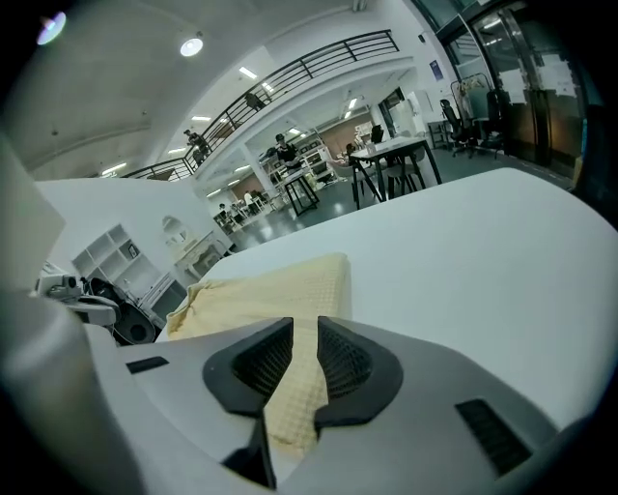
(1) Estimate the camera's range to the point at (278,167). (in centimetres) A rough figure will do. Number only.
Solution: 437
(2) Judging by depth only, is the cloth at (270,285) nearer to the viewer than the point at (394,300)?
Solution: No.
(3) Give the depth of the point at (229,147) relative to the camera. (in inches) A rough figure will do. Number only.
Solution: 153
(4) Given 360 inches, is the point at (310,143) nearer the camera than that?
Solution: Yes.
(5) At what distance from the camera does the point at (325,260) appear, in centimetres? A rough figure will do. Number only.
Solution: 25
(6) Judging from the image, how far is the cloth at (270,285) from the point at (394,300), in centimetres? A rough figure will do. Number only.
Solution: 21
